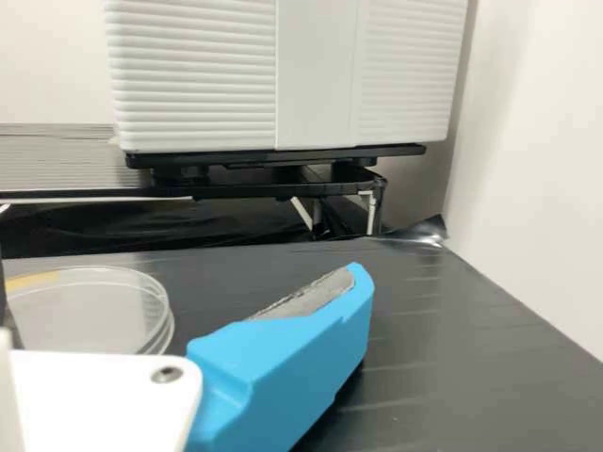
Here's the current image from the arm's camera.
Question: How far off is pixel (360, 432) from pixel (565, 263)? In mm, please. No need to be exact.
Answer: 289

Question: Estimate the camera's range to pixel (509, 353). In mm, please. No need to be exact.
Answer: 158

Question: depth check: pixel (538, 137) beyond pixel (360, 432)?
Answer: yes

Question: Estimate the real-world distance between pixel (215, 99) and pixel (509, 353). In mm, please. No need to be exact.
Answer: 277

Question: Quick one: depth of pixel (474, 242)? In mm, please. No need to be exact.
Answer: 437

